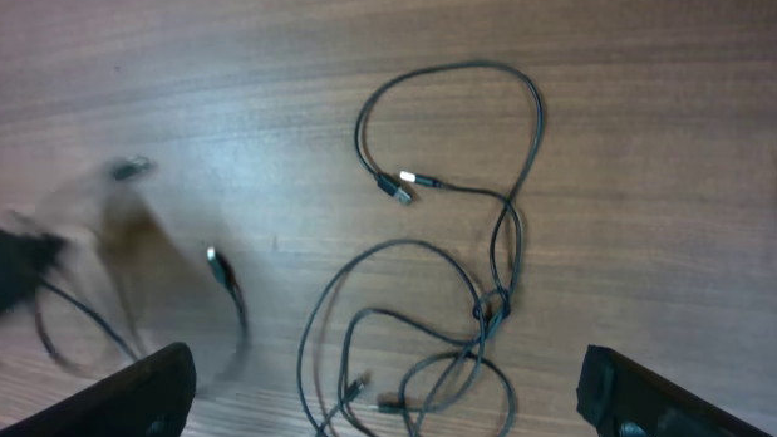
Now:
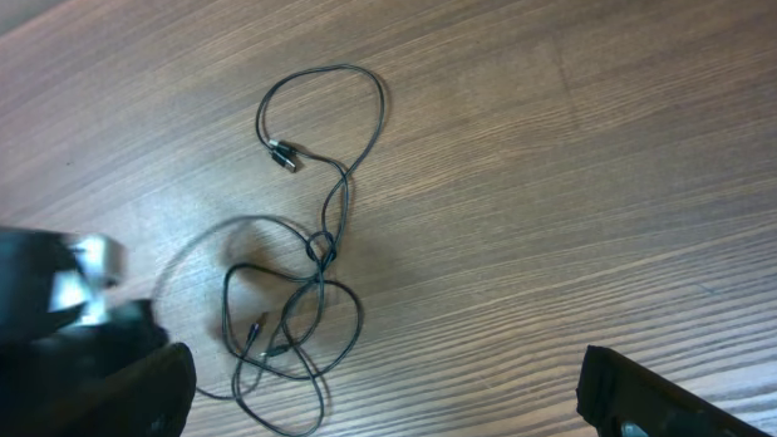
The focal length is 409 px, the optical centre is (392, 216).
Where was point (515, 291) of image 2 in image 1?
hidden
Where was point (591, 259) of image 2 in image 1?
hidden
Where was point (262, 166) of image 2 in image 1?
[345, 156]
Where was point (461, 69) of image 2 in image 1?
[641, 127]
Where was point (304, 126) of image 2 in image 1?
[411, 125]
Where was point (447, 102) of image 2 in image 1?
[606, 163]
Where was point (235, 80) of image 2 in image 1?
[343, 37]
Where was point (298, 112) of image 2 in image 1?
[410, 105]
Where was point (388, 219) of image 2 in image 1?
[479, 278]
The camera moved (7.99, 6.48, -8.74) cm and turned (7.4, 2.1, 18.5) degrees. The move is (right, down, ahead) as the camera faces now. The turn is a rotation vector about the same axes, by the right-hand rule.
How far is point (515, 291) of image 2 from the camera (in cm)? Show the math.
Same point in image 1: hidden, so can't triangulate
Estimated depth: about 37.6 cm
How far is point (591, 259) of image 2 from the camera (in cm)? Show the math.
Same point in image 1: hidden, so can't triangulate
Estimated depth: about 36.4 cm
